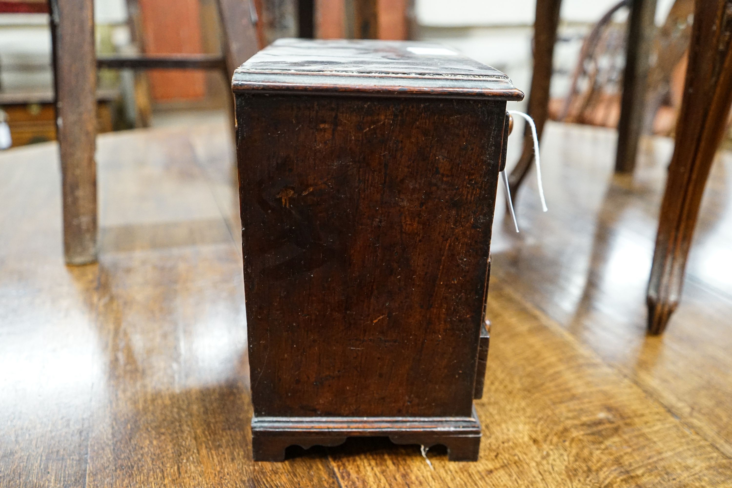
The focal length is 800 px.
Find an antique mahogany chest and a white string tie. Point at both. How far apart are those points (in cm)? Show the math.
Antique mahogany chest: at (367, 238), depth: about 51.7 cm
White string tie: at (538, 169), depth: about 53.7 cm
Difference in the image plane: about 12.4 cm
Depth difference = 53.7 - 51.7 = 2.0 cm
Straight-line distance = sqrt(difference in the image plane^2 + depth difference^2) = sqrt(12.4^2 + 2.0^2) = 12.6 cm
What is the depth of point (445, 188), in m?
0.506
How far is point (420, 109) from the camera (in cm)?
48.7
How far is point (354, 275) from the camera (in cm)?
52.6
